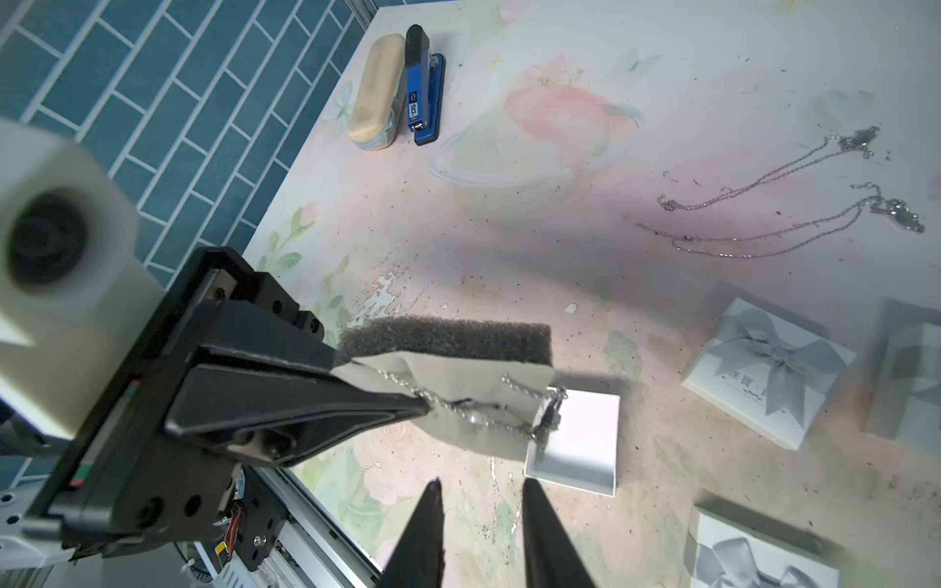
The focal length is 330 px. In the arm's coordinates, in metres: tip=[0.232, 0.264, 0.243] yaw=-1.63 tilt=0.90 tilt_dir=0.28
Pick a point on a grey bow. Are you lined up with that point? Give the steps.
Grey bow: at (750, 346)
Spot straight below the gripper: (575, 459)
Gap right in the image ≈ 0.135 m
Gap up in the image ≈ 0.076 m
Image right, in the arm's axes = (cos(yaw), sin(yaw)) = (cos(-1.63), sin(-1.63)) = (-0.059, -0.998)
Image up, in the arm's axes = (-sin(yaw), cos(yaw)) = (0.998, -0.059)
Move = gap right × image right + gap up × image up = 0.135 × (-0.059, -0.998) + 0.076 × (0.998, -0.059) = (0.068, -0.139) m
Goal = tip + move = (0.232, 0.264) + (0.068, -0.139) = (0.300, 0.125) m
Length of the move = √(0.068² + (-0.139)²) = 0.155 m
Lined up (within 0.02 m)? 0.155 ≥ 0.02, so no
